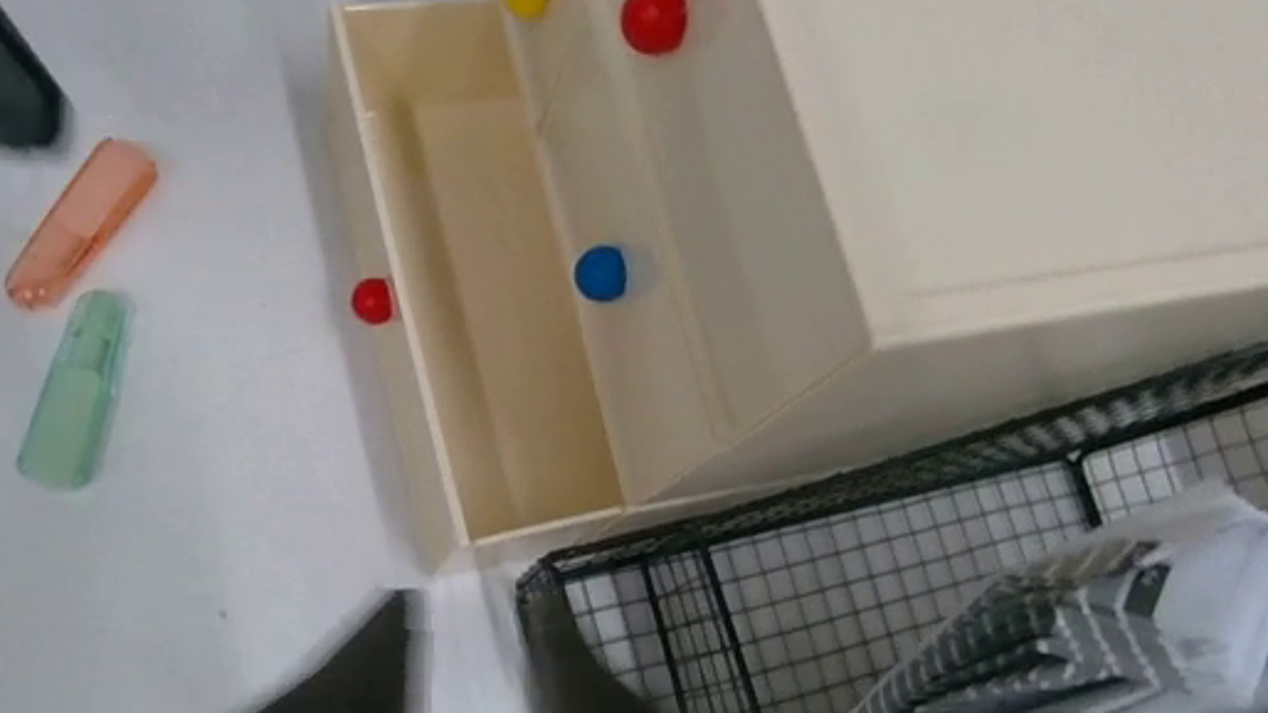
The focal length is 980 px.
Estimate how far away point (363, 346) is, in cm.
42.9
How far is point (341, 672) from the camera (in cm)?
10.9
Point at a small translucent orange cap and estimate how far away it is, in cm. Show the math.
Location: (117, 173)
Edge pixels: (21, 307), (138, 146)
Apparent size = sqrt((138 - 21)^2 + (307 - 146)^2) = 199 px
Real size: about 8.6 cm
Distance = focal length * real size / apparent size = 980 * 8.6 / 199 = 42.4 cm
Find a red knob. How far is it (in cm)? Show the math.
Location: (654, 8)
Edge pixels: (622, 17), (687, 17)
Apparent size = 687 - 622 = 65 px
Real size: about 1.7 cm
Distance = focal length * real size / apparent size = 980 * 1.7 / 65 = 25.6 cm
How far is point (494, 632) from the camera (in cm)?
41.0
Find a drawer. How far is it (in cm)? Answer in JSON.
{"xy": [506, 452], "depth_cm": 43.0}
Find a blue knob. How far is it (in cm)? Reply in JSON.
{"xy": [598, 272], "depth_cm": 32.2}
